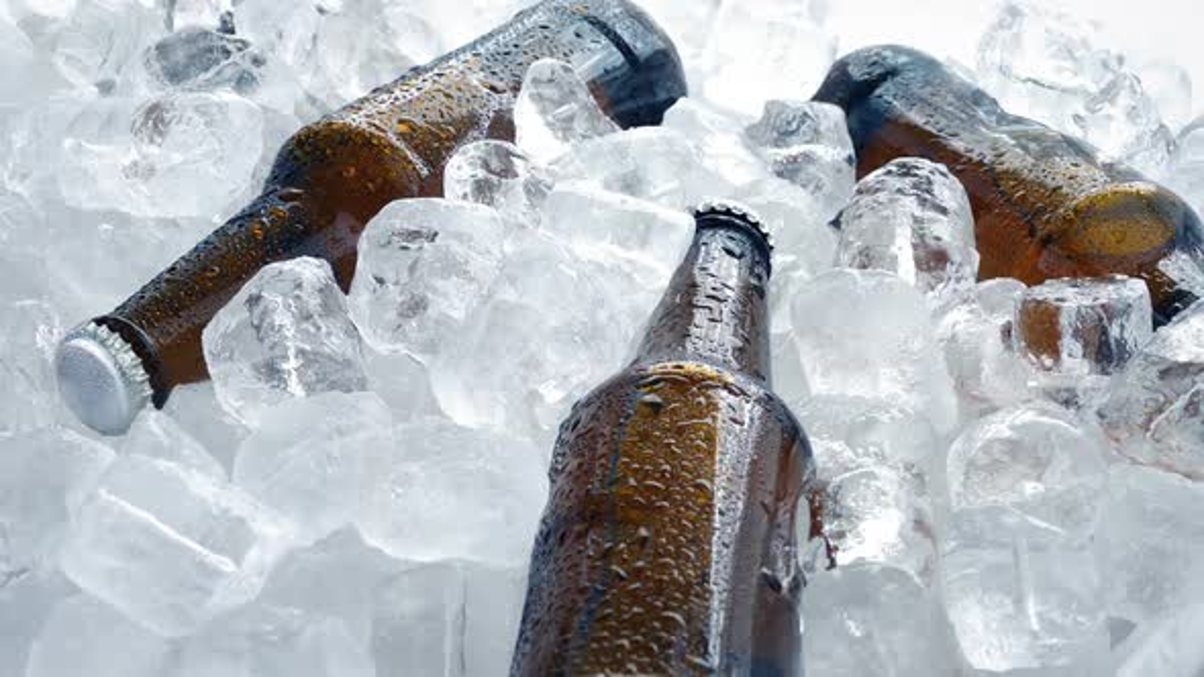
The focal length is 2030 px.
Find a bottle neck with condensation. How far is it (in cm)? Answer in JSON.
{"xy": [717, 300], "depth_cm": 74.5}
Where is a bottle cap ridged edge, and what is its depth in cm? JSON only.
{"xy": [733, 213], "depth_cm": 77.8}
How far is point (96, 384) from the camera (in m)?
0.783
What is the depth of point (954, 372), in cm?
82.1
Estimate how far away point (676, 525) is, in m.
0.637
